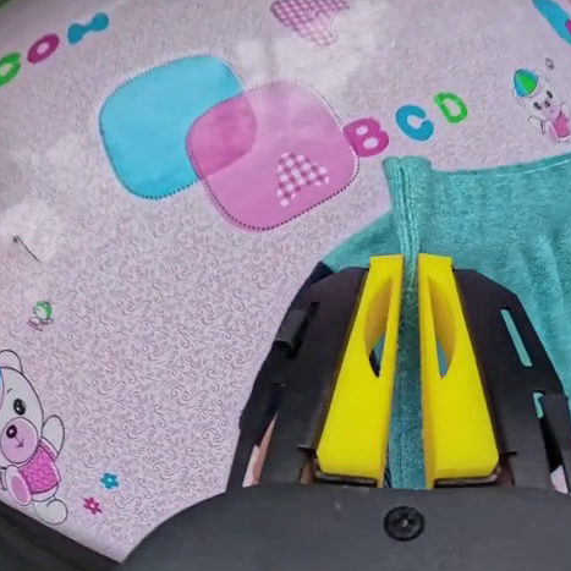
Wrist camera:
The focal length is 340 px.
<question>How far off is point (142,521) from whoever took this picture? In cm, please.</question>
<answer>The depth is 26.6 centimetres.</answer>
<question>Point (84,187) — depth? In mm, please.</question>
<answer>Looks like 295 millimetres.</answer>
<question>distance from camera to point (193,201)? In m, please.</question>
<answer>0.304 metres.</answer>
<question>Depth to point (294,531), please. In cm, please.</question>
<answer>Somewhere near 5.1 centimetres.</answer>
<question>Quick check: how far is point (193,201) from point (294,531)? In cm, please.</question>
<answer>It's about 29.0 centimetres.</answer>
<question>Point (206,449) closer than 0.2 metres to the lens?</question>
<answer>No.</answer>
